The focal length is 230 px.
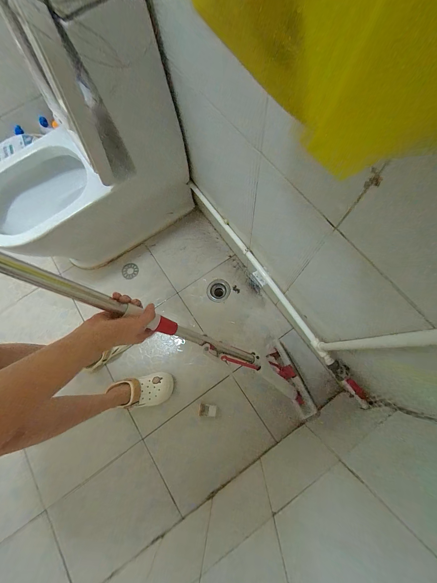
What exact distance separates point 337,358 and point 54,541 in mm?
1162

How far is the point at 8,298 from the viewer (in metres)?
1.309

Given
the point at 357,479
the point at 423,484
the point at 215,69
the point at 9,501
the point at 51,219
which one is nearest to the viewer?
the point at 215,69

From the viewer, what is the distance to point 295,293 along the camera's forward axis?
2.282 feet

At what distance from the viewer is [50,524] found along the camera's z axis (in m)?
0.812

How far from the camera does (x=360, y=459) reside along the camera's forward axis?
2.178 ft

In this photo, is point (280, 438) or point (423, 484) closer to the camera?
point (423, 484)

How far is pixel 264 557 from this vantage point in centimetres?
44.1

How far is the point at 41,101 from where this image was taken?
96.6 centimetres

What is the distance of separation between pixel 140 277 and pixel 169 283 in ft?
0.457

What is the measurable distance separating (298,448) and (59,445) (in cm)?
88.6

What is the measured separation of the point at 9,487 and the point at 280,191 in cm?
135.1

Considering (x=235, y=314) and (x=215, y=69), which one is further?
(x=235, y=314)

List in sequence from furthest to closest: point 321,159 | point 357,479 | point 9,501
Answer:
point 9,501
point 357,479
point 321,159

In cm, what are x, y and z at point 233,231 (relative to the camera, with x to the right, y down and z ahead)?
(5.5, -22.1, 83.5)

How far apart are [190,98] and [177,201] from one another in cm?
45.1

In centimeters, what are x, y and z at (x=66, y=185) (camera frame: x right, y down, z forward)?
(-57.6, -40.1, 85.4)

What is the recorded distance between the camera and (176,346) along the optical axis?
940 mm

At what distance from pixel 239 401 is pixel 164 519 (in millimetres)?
459

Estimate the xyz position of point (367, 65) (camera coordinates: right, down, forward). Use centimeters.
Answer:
(11.6, -17.6, 17.6)

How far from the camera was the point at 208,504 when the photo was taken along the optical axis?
30.25 inches

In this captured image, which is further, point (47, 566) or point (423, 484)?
point (47, 566)

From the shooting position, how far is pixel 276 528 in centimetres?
47.9
